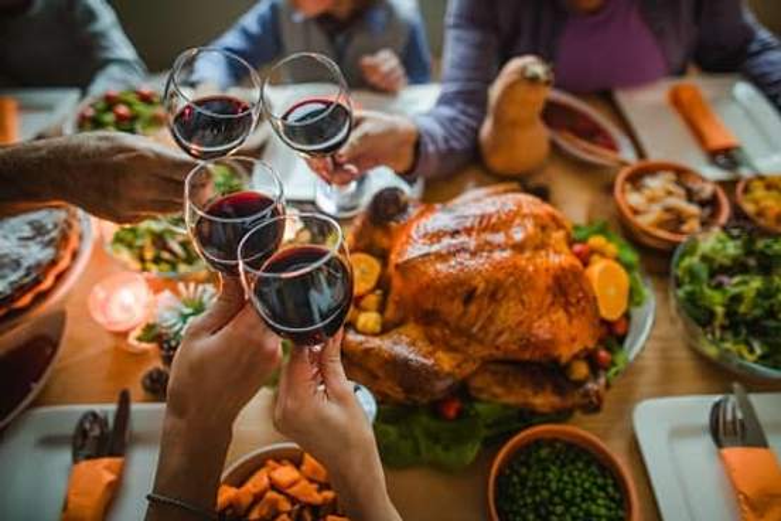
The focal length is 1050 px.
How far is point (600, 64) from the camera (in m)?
1.615
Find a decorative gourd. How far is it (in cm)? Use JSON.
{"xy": [517, 118], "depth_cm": 140.5}
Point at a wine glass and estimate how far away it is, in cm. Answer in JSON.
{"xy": [313, 121], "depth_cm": 119.2}
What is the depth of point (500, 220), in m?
1.284
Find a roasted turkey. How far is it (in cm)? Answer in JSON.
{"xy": [476, 303], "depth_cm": 124.5}
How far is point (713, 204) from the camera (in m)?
1.414
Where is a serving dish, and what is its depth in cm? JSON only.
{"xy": [660, 232], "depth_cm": 136.4}
